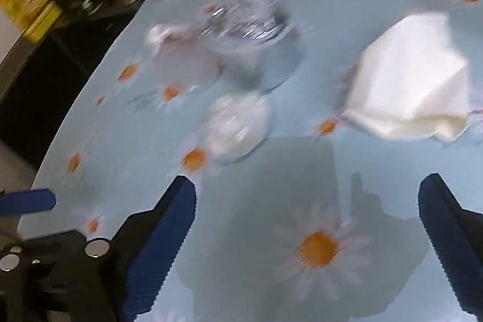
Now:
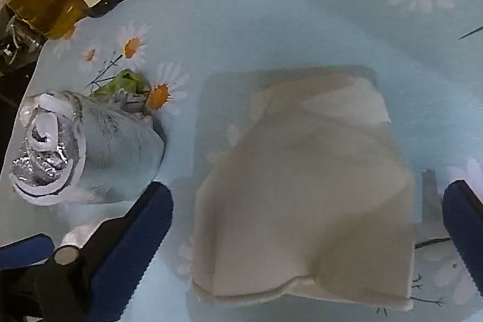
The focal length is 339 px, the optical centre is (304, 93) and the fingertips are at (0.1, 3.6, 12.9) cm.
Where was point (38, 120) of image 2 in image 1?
[243, 6]
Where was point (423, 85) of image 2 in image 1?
[466, 42]
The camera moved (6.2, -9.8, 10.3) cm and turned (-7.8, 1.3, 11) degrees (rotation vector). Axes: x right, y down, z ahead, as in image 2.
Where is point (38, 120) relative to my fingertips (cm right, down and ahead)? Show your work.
In image 1: (243, 6)
Lens distortion: too large to triangulate
Depth ≈ 12.6 cm
Right of the camera ≈ -12.8 cm
Down from the camera ≈ 1.3 cm
Offset = (right, down, depth) − fingertips = (-12.8, 1.3, 12.6) − (0.1, 3.6, 12.9) = (-12.9, -2.3, -0.3) cm
Would closing now pinch that exact spot? no
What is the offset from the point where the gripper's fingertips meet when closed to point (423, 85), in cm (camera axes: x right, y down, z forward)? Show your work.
In image 1: (466, 42)
Lens distortion: too large to triangulate
Depth ≈ 14.8 cm
Right of the camera ≈ 5.4 cm
Down from the camera ≈ -0.3 cm
Offset = (right, down, depth) − fingertips = (5.4, -0.3, 14.8) − (0.1, 3.6, 12.9) = (5.3, -3.9, 1.9) cm
Would closing now pinch that exact spot? no
